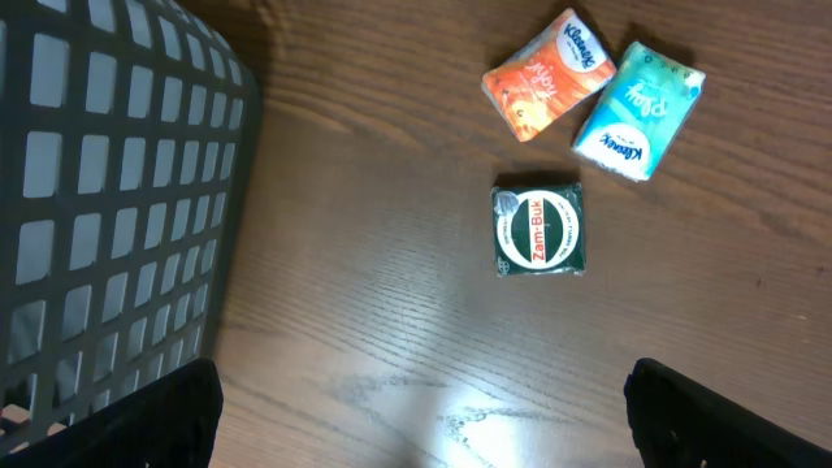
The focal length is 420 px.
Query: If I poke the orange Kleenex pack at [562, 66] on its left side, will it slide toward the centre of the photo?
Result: no
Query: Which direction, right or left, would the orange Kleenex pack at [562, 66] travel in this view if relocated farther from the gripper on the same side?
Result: right
